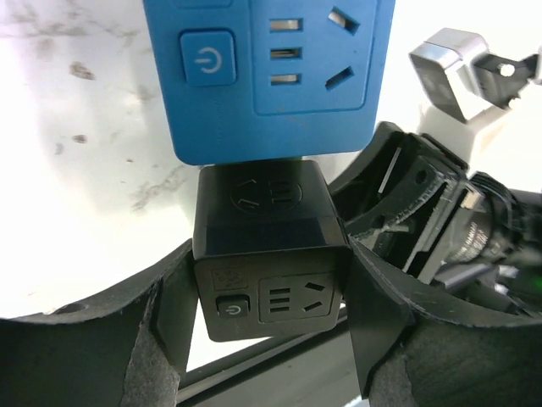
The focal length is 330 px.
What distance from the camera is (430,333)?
0.07 m

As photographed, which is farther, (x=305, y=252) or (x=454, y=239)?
(x=454, y=239)

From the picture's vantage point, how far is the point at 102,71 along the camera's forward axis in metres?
0.17

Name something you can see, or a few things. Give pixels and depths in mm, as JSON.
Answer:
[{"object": "black cube plug", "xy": [269, 255], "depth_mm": 117}]

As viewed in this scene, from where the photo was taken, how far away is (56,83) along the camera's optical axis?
0.532 feet

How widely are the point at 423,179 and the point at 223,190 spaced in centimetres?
10.7

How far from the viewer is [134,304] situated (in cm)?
7.8

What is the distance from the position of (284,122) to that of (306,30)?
0.097ft

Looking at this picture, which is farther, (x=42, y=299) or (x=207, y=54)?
(x=42, y=299)

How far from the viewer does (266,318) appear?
0.14m

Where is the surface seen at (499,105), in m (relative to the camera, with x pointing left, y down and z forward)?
(-0.111, -0.050, 0.164)

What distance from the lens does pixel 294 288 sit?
0.421 feet

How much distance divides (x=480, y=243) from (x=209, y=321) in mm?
169

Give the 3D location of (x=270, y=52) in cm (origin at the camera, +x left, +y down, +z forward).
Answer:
(0.2, -4.6, 10.1)

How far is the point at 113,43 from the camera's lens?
171 millimetres

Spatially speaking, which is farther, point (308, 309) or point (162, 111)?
point (162, 111)

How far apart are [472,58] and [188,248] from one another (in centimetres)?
15.8

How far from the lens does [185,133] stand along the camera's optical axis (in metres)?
0.11
